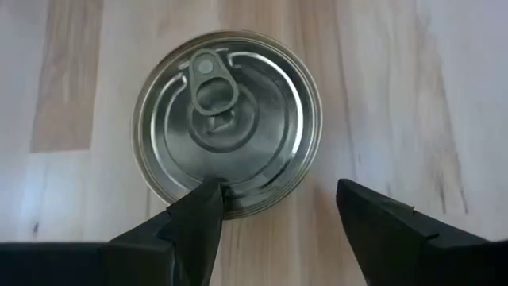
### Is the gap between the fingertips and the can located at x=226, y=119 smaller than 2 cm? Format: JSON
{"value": false}

